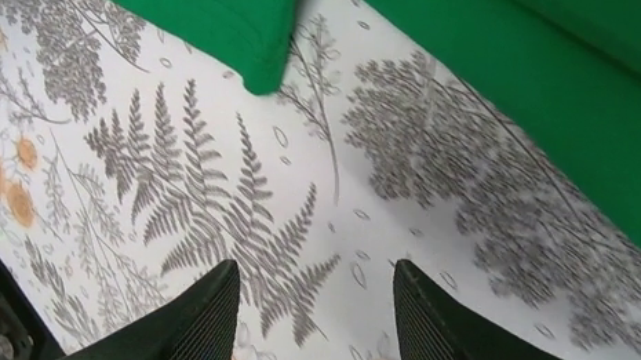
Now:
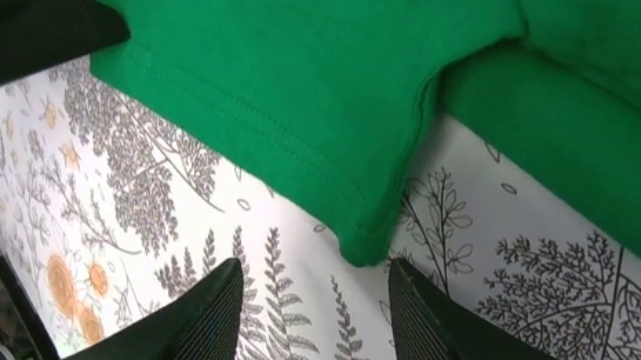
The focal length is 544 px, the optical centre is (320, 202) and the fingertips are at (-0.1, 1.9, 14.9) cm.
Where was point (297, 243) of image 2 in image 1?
[210, 88]
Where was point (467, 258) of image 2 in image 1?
[336, 82]
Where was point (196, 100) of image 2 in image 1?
out of view
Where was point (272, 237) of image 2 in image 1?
[189, 88]
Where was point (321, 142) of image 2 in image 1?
out of view
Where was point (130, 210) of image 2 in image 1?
[59, 82]
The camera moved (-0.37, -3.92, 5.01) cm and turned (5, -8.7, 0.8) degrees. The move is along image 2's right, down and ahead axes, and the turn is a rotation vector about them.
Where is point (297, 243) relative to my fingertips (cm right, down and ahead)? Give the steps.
In image 1: (210, 88)
Lens distortion: small
With the camera's turn undone = (210, 88) rotated by (-5, 8.7, -0.8) degrees = (294, 139)
Disparity in y = 139 − 243 = -104 px
Pixels from centre = 139 − 202 = -63 px
Depth = (focal length × move down − pixels from centre × move ahead) / disparity = (544 × (-3.92) − (-63) × 5.01) / (-104) = (-2132.48 − (-315.63)) / (-104) = -1816.85 / (-104) = 17.5 cm
Right of the camera = (x − centre x) × depth / focal length = (297 − 320) × 17.5 / 544 = -0.7 cm
Down from the camera = (y − centre y) × depth / focal length = (243 − 202) × 17.5 / 544 = 1.3 cm
Offset = (right, down, depth) − fingertips = (-0.7, 1.3, 17.5) − (-0.1, 1.9, 14.9) = (-0.6, -0.6, 2.6) cm
Between the fingers? no
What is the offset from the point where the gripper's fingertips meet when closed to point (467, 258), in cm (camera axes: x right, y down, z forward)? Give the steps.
In image 1: (336, 82)
Lens distortion: small
With the camera's turn undone = (336, 82) rotated by (-5, 8.7, -0.8) degrees = (417, 129)
Disparity in y = 129 − 258 = -129 px
Pixels from centre = 129 − 202 = -73 px
Depth = (focal length × move down − pixels from centre × move ahead) / disparity = (544 × (-3.92) − (-73) × 5.01) / (-129) = (-2132.48 − (-365.73)) / (-129) = -1766.75 / (-129) = 13.7 cm
Right of the camera = (x − centre x) × depth / focal length = (467 − 320) × 13.7 / 544 = 3.7 cm
Down from the camera = (y − centre y) × depth / focal length = (258 − 202) × 13.7 / 544 = 1.4 cm
Offset = (right, down, depth) − fingertips = (3.7, 1.4, 13.7) − (-0.1, 1.9, 14.9) = (3.8, -0.5, -1.2) cm
Between the fingers? maybe
